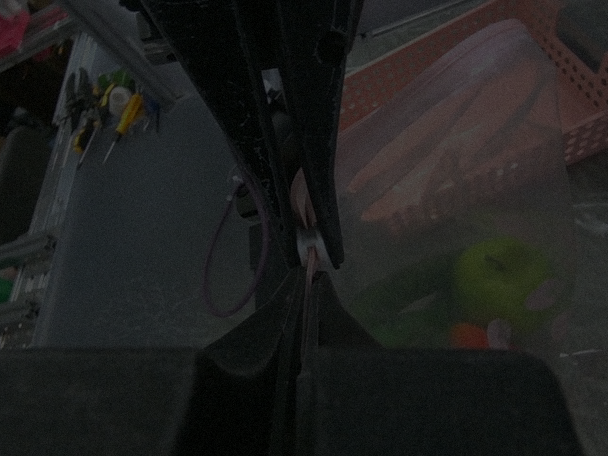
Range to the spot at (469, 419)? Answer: About 29 mm
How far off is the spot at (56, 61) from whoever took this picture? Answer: About 1231 mm
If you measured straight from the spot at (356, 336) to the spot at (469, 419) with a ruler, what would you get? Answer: About 56 mm
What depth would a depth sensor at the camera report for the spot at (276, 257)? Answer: About 528 mm
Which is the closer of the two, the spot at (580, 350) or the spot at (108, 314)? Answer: The spot at (580, 350)
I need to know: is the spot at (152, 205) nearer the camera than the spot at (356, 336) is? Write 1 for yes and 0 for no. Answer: 0
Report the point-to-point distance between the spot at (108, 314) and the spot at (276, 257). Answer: About 271 mm
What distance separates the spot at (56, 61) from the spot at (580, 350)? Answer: About 1438 mm
